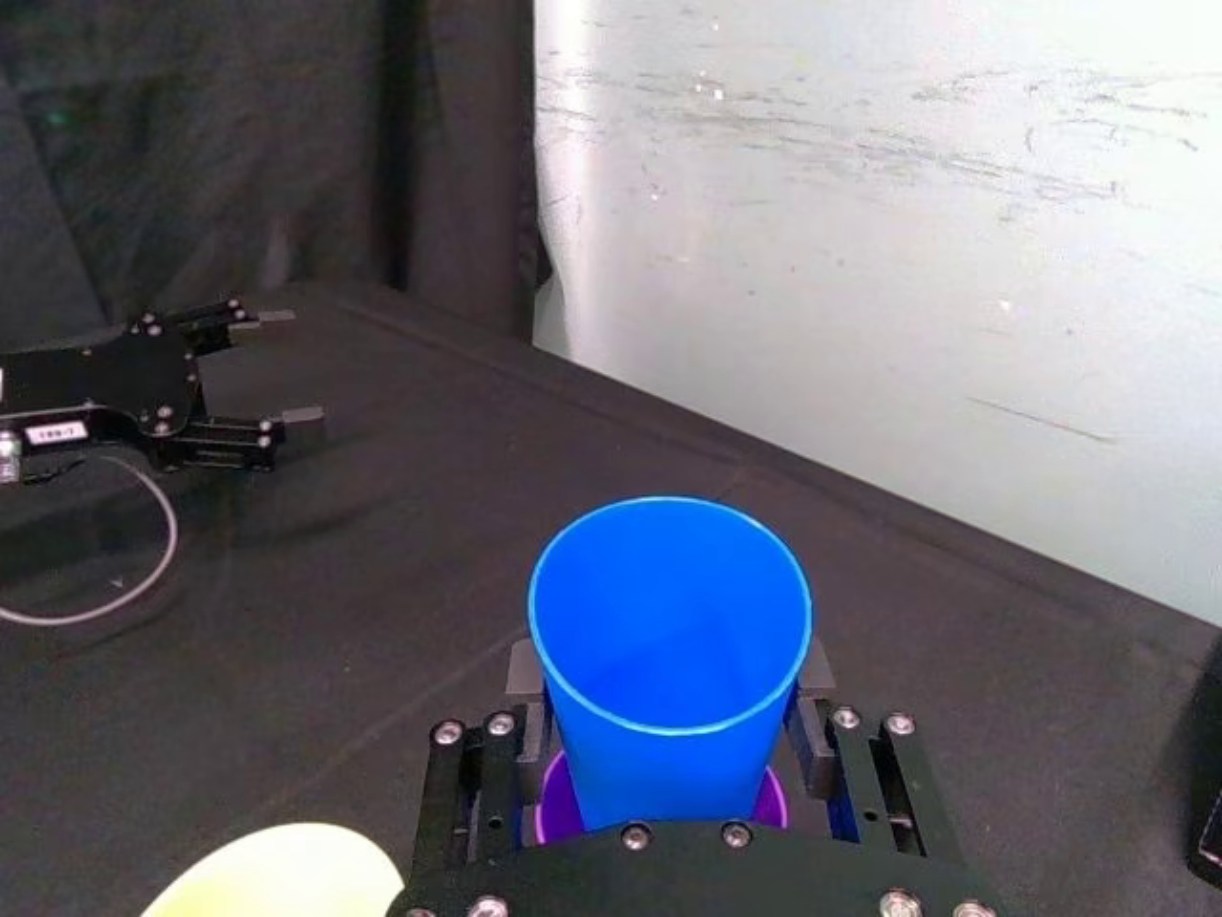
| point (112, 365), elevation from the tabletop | 11.6 centimeters |
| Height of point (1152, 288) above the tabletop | 7.8 centimeters |
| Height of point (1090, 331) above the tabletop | 3.7 centimeters |
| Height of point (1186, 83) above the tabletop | 20.9 centimeters |
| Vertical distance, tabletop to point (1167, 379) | 1.6 centimeters |
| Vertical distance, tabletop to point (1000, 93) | 19.7 centimeters |
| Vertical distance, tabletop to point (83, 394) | 11.1 centimeters |
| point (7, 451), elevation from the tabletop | 9.9 centimeters |
